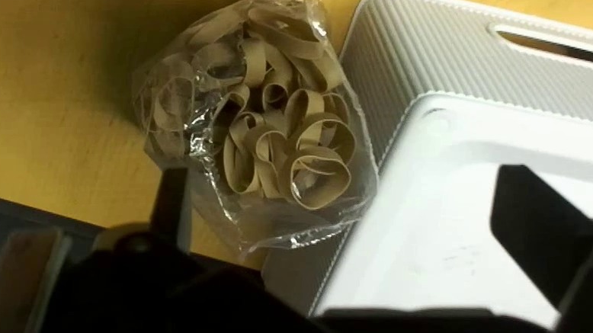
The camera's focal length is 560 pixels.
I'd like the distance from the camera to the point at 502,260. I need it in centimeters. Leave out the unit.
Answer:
42.4
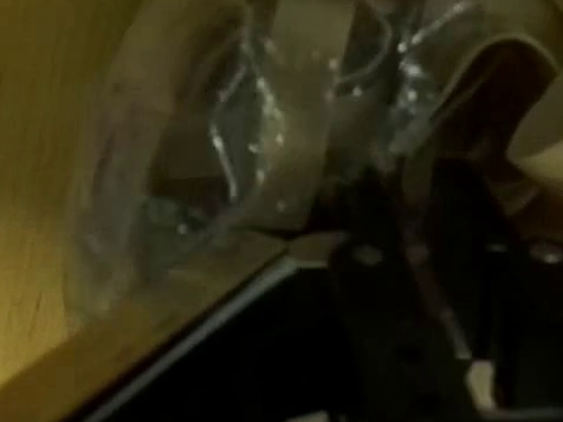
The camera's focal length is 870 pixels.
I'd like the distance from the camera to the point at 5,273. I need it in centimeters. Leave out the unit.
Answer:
36.4
